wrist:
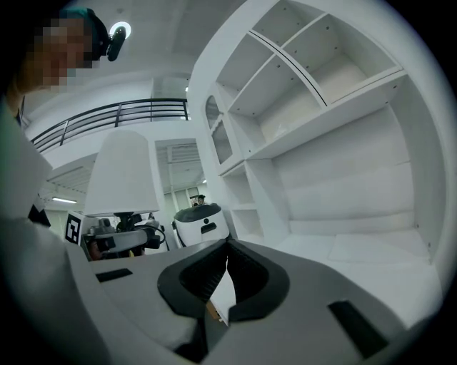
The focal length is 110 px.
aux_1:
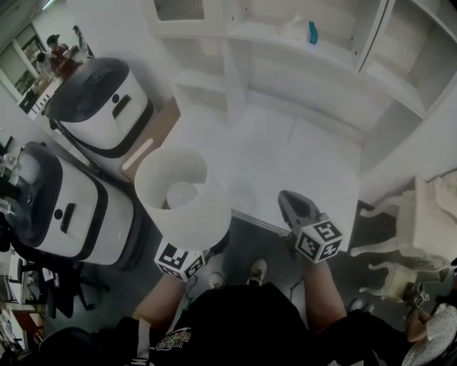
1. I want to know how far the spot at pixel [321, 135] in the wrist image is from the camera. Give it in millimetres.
about 404 mm
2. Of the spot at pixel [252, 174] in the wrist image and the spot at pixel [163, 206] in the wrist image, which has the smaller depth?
the spot at pixel [252, 174] in the wrist image
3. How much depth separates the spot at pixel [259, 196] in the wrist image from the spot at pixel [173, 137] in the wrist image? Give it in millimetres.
about 1232 mm
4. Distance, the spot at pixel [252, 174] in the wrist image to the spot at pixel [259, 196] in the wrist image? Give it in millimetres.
about 118 mm
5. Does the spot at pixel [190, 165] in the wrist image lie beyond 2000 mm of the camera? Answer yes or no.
yes
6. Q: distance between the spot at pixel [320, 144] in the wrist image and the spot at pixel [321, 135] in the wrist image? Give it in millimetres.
about 43 mm
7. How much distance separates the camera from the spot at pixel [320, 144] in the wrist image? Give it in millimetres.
about 421 mm
